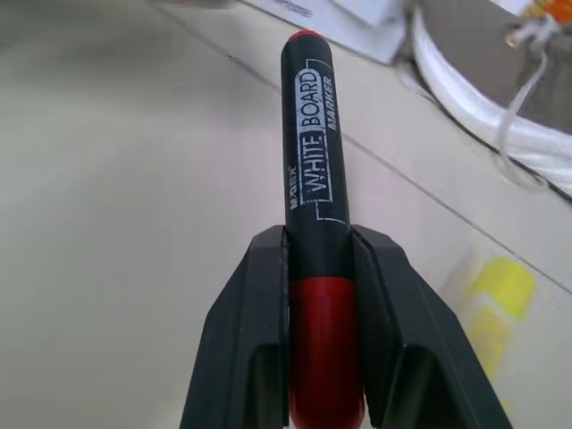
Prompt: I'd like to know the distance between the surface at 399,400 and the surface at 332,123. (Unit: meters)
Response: around 0.072 m

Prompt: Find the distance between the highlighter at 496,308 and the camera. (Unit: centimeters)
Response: around 16.9 cm

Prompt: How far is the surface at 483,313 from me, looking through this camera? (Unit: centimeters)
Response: around 16.4 cm

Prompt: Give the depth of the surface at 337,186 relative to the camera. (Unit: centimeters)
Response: around 9.3 cm

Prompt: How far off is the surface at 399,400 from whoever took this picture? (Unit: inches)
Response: around 2.4 in

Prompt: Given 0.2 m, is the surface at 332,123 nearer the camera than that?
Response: yep

